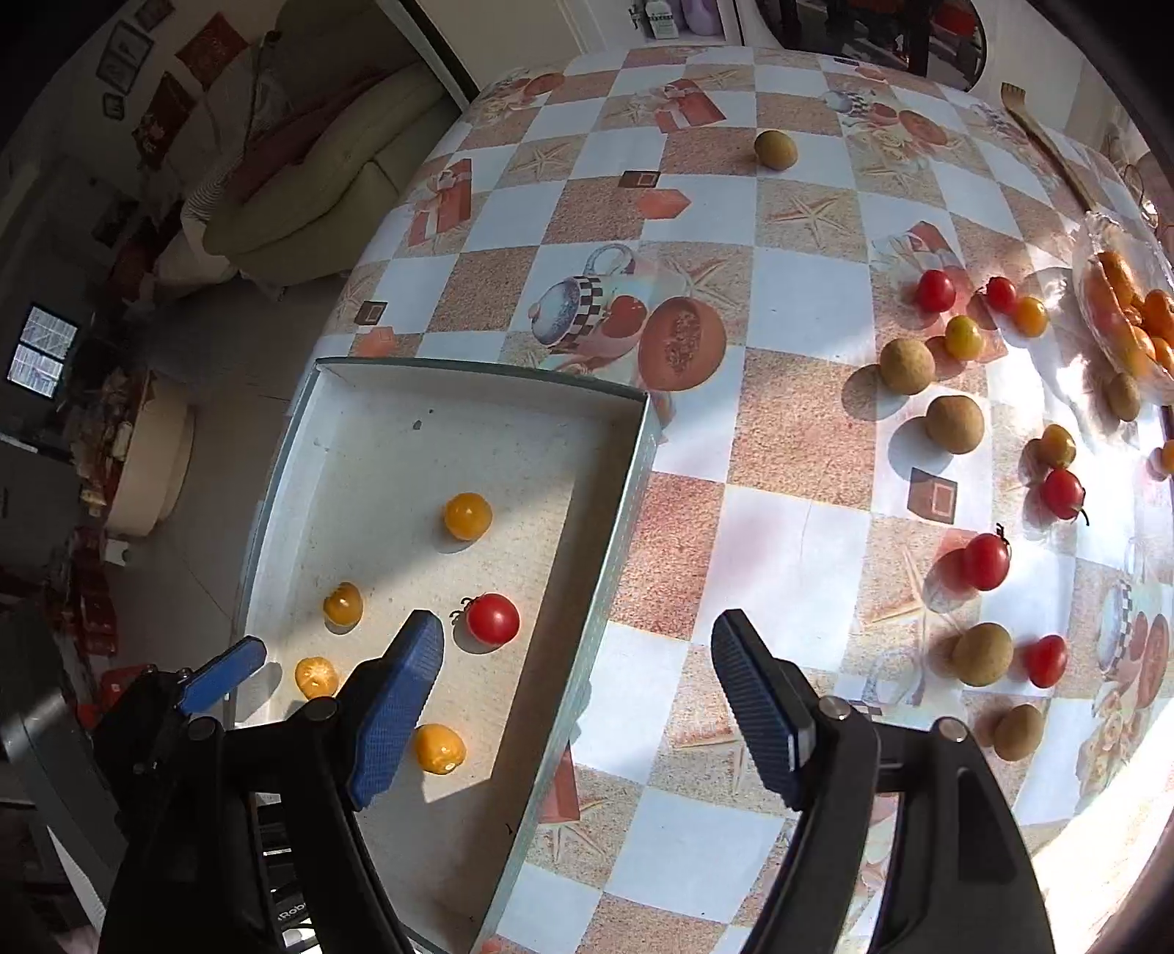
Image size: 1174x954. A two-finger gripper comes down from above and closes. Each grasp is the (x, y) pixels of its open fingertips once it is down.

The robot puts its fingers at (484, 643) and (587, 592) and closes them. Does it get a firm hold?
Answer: No

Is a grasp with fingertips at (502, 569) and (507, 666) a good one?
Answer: Yes

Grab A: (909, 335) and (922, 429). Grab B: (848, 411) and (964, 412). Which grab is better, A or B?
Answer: A

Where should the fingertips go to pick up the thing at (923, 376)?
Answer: [[888, 316], [913, 448]]

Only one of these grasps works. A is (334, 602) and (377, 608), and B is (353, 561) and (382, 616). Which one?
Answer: A

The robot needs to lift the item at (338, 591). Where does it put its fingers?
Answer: [[351, 641], [360, 569]]

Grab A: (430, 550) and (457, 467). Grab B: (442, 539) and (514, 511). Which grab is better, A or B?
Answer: B

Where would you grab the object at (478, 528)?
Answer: [[461, 563], [490, 476]]

